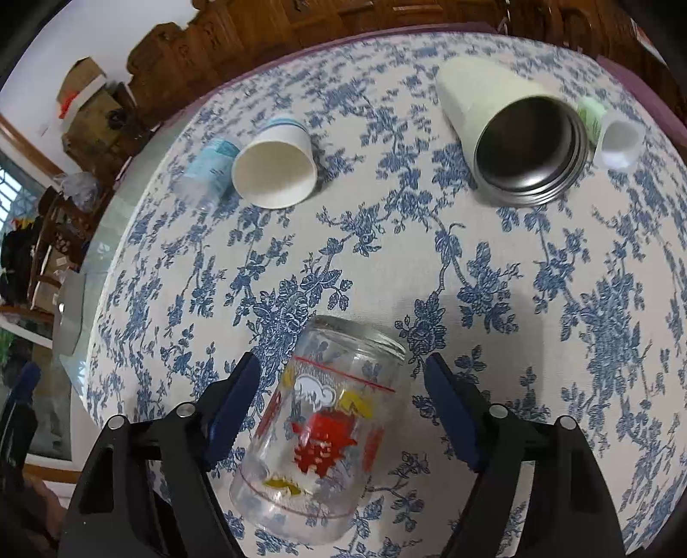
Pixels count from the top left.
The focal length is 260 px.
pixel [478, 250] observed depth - 0.16 m
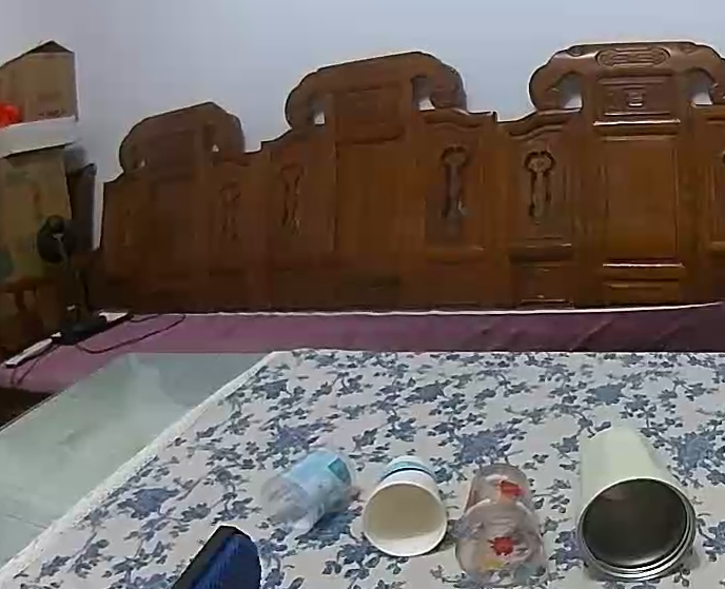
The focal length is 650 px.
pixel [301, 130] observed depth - 1.86 m
